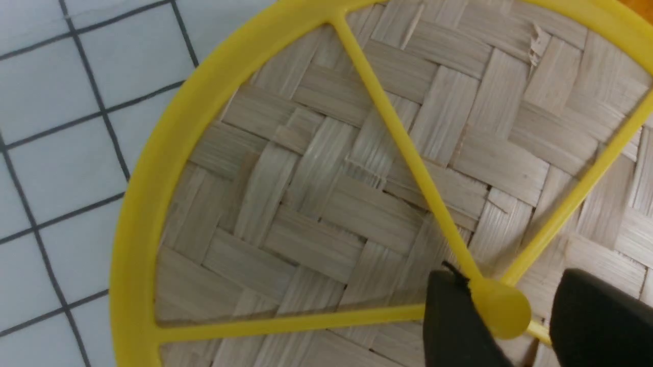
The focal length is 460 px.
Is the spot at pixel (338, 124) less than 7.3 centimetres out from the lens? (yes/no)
no
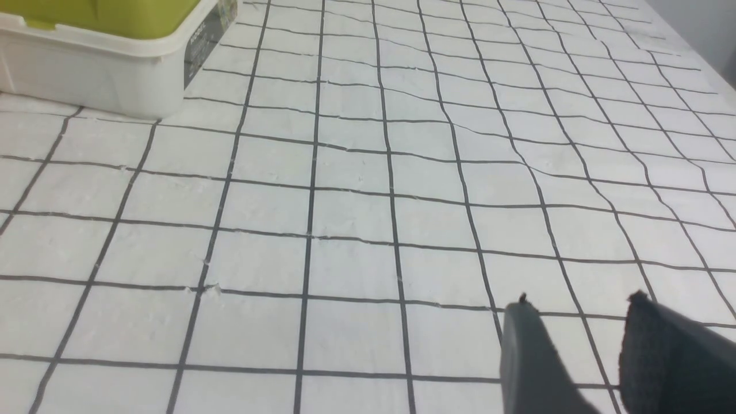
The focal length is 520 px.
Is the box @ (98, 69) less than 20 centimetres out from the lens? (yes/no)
no
